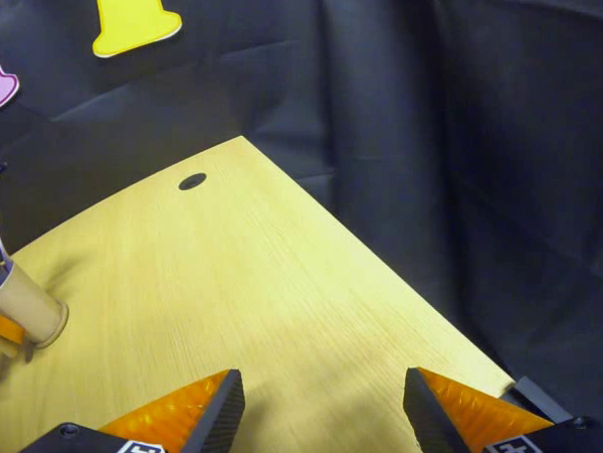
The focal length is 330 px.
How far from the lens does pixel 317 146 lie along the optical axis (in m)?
0.68

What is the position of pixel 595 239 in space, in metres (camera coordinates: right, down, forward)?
(0.360, 0.013, 0.276)

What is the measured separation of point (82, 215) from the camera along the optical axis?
0.58m

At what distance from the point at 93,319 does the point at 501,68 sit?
0.60 m

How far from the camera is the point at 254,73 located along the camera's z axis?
57.6 centimetres

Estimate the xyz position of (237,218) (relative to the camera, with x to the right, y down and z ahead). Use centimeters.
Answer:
(-8.2, -1.1, 41.3)

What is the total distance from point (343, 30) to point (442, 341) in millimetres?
570

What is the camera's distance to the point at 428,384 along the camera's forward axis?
0.12m

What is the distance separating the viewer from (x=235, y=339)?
25.6 centimetres

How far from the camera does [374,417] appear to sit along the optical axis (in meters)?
0.17

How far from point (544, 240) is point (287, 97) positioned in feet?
1.83

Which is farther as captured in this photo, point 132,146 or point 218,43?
point 132,146

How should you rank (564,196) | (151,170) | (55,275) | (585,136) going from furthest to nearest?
(151,170)
(55,275)
(564,196)
(585,136)

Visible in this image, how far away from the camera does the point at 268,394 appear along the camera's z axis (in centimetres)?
20.5

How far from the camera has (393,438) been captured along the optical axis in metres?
0.15

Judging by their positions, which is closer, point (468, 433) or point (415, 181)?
point (468, 433)

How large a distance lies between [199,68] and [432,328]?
59.8 centimetres

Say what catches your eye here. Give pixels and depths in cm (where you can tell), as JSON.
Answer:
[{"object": "yellow wooden desk", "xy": [236, 288], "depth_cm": 30.9}, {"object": "cup", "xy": [27, 314]}]
